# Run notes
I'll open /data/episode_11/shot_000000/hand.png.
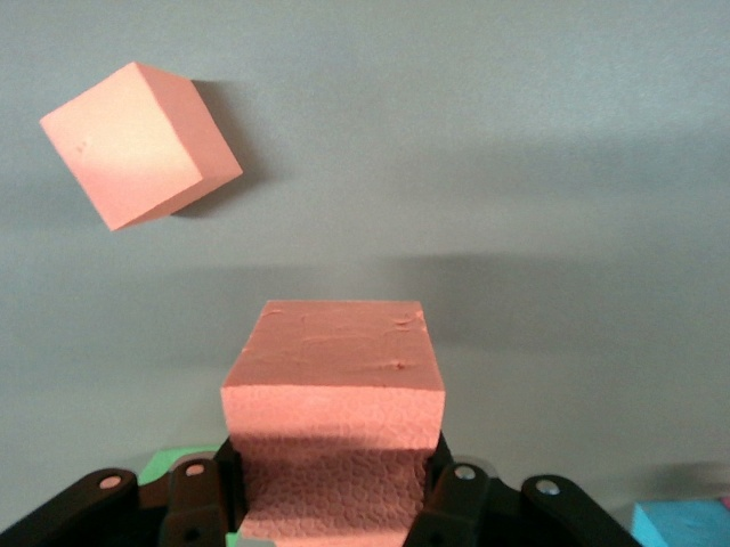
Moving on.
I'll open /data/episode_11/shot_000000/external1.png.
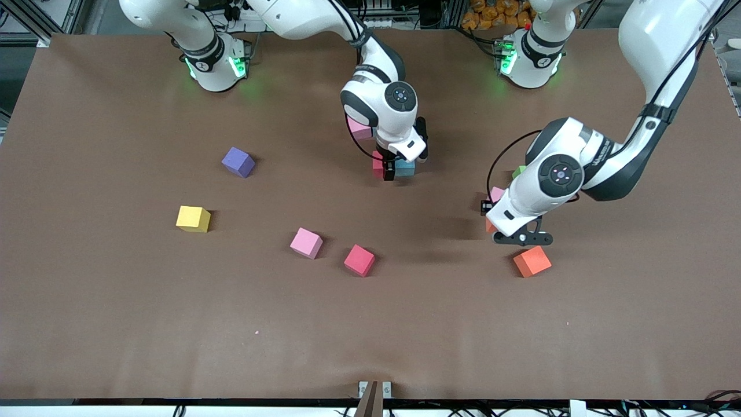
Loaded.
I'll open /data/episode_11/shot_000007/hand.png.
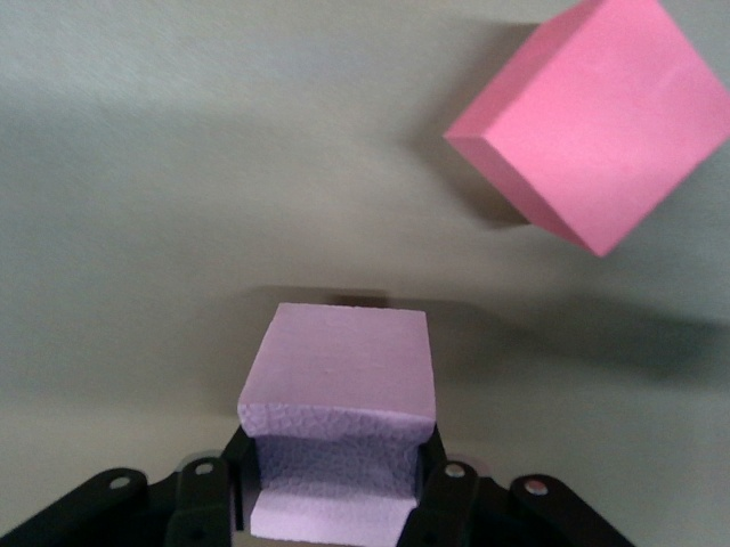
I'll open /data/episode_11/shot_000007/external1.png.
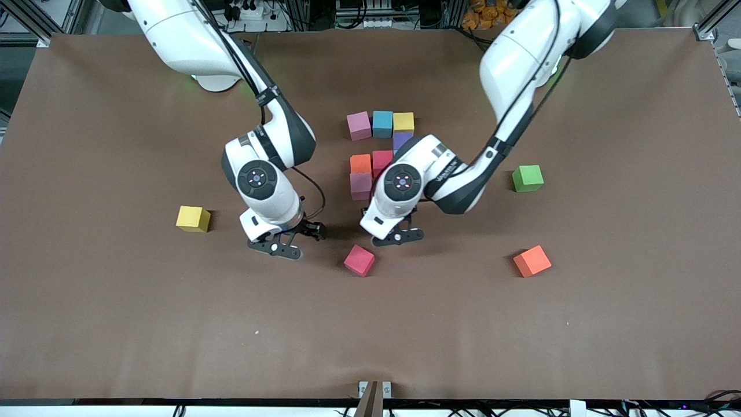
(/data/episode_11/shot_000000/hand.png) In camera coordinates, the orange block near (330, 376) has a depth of 119 millimetres.
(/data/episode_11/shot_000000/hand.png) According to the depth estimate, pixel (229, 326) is 306 millimetres from the camera.
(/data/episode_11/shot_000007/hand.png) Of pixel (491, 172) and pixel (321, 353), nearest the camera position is pixel (321, 353).
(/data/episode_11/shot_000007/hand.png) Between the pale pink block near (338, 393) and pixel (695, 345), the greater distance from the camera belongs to pixel (695, 345).
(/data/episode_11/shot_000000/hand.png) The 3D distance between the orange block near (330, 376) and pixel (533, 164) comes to 207 millimetres.
